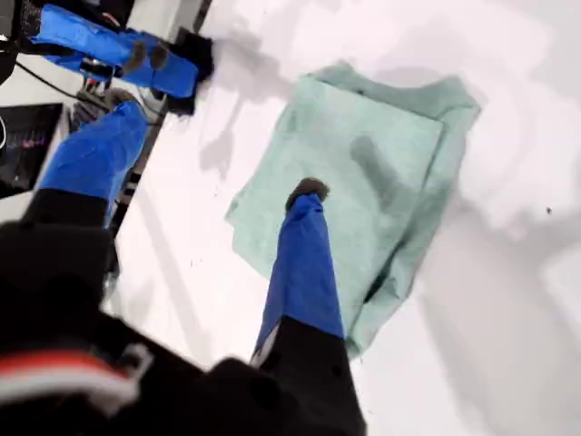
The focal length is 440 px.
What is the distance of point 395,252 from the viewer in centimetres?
28.5

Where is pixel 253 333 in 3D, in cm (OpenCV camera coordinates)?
(-2.9, 9.8, 37.9)

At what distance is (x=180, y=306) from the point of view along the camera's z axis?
0.479 m

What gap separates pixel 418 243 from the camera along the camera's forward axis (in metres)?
0.274

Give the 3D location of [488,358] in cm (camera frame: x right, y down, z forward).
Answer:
(10.4, 7.3, 23.3)

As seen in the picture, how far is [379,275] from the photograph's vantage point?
0.290 m

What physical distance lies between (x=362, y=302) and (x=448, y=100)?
0.139m

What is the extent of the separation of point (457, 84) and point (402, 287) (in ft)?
0.426

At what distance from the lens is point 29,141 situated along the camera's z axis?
2.994ft

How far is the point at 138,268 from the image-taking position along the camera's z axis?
0.574 metres

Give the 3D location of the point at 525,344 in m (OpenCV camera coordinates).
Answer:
(0.117, 0.062, 0.221)

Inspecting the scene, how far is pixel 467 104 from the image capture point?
0.880 ft

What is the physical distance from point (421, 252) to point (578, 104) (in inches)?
4.37

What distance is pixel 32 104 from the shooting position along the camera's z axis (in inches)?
34.32

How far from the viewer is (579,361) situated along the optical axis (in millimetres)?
203

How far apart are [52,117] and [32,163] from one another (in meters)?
0.111
